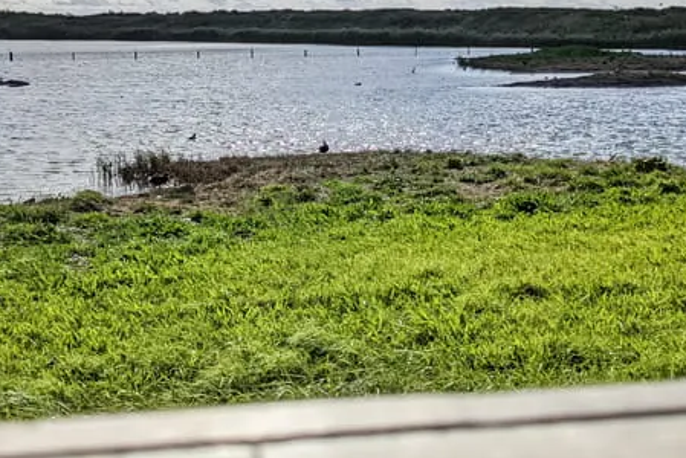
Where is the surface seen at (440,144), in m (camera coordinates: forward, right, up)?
(14.52, 1.47, 1.29)

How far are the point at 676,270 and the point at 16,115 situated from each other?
1666 cm

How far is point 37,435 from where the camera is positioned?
0.84 metres

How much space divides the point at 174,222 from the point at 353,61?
125 ft

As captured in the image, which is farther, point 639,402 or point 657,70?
point 657,70

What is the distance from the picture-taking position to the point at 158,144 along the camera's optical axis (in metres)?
13.7

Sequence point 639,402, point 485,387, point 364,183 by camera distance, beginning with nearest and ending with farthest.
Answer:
point 639,402
point 485,387
point 364,183

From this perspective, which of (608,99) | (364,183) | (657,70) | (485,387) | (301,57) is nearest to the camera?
(485,387)

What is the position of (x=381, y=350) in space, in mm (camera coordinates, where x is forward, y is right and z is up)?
(4341, 166, -534)

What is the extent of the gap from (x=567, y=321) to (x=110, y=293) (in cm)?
256

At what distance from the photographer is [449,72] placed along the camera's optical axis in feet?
122

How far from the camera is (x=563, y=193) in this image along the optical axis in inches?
350

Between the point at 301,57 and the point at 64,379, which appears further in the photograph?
the point at 301,57

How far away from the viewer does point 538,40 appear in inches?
1386

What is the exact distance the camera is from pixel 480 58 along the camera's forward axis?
139 feet

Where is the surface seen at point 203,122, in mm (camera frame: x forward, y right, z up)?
(17393, -2552, 1948)

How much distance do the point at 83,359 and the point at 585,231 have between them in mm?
4035

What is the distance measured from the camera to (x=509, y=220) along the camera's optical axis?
25.1 feet

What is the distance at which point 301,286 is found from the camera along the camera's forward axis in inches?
218

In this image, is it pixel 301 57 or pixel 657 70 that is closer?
pixel 657 70

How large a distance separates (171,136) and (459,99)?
10478 mm

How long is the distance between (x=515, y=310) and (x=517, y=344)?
567 millimetres

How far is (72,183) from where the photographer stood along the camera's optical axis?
11.2 metres
